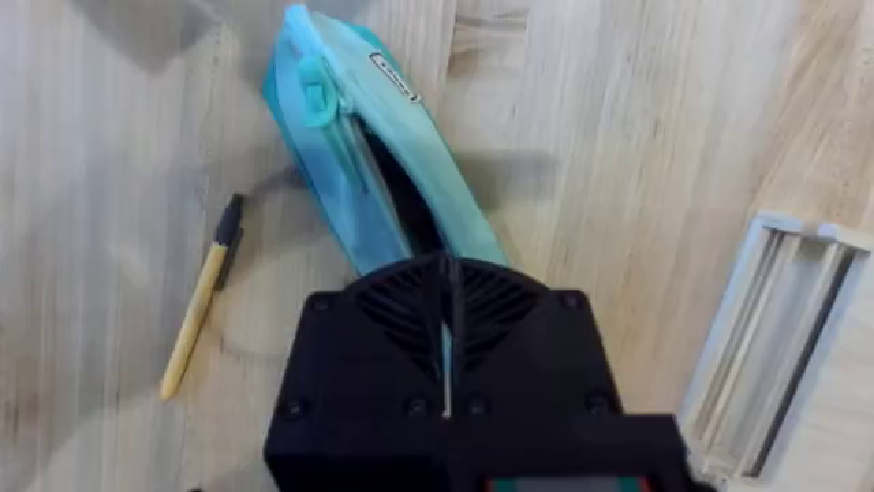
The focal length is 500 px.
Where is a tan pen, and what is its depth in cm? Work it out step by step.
Position in the image: (213, 268)
Edges: (167, 399), (241, 195)
Size in the image = √((241 - 167)² + (399 - 195)²) = 217 px
Real size ≈ 14.7 cm
Depth = focal length × real size / size in the image = 500 × 14.7 / 217 = 33.9 cm
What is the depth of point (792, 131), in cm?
35.7
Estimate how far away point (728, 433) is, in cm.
35.3
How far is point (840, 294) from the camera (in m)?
0.323
